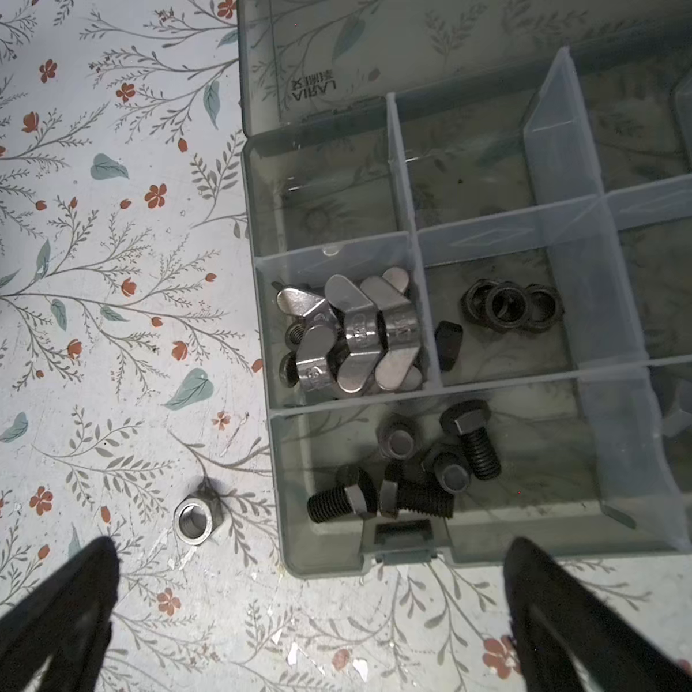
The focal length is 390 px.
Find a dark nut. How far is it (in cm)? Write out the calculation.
Location: (449, 333)
Endpoints: (448, 322), (448, 371)
Span in the image = 371 − 322 = 49 px
Physical span ≈ 2.3 cm
Distance from the camera = focal length × physical span / span in the image = 390 × 2.3 / 49 = 18.3 cm
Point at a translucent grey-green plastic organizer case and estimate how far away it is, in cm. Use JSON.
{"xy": [587, 493], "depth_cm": 18.8}
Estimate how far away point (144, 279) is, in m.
0.26
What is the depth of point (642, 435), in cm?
14.7
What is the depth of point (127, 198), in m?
0.27
